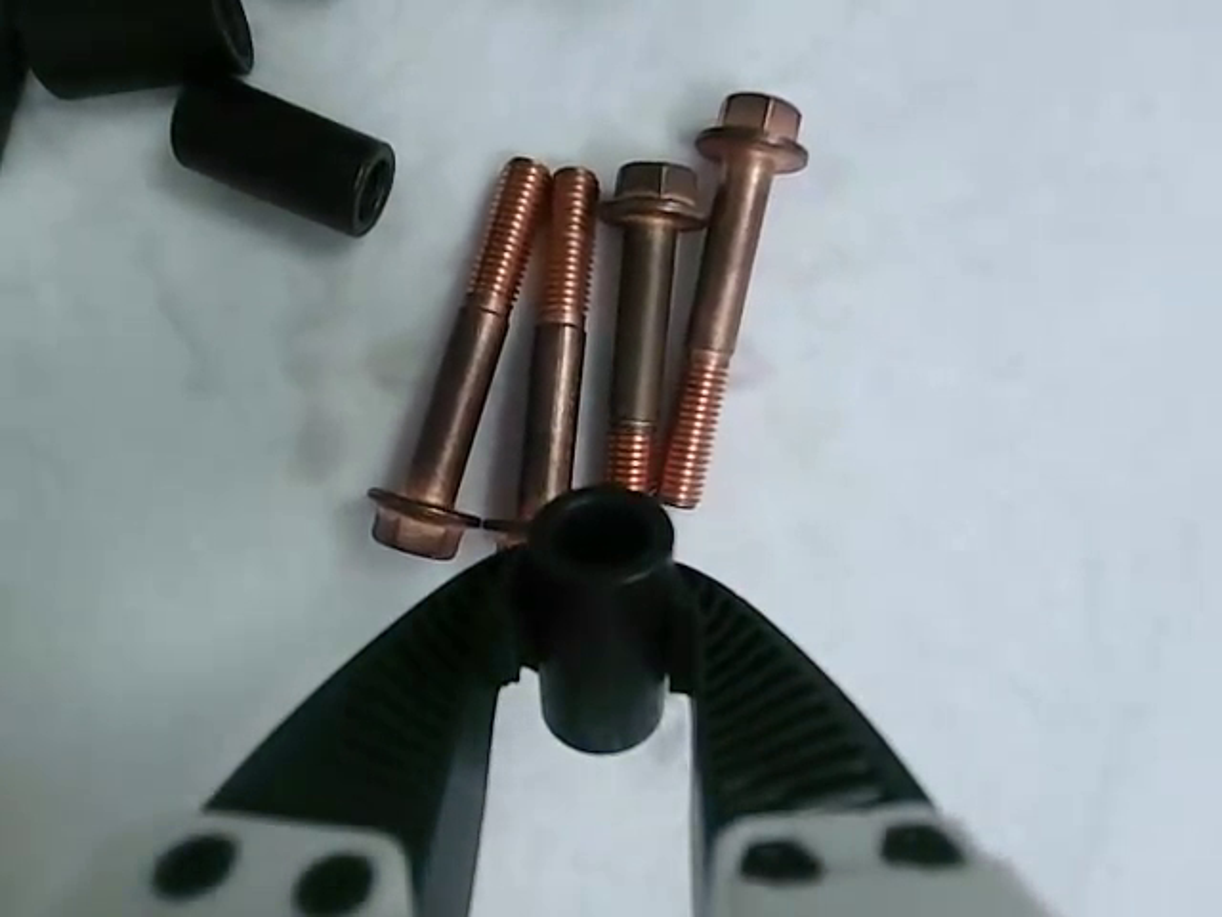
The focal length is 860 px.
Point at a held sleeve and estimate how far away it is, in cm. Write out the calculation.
Location: (602, 619)
Opposite edges: (530, 634), (680, 604)
Size in the image = √((680 − 530)² + (634 − 604)²) = 153 px
True size ≈ 2.3 cm
Distance = focal length × true size / size in the image = 860 × 2.3 / 153 = 12.9 cm
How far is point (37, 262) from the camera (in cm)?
16.2
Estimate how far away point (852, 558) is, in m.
0.168
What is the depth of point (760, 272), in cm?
16.7
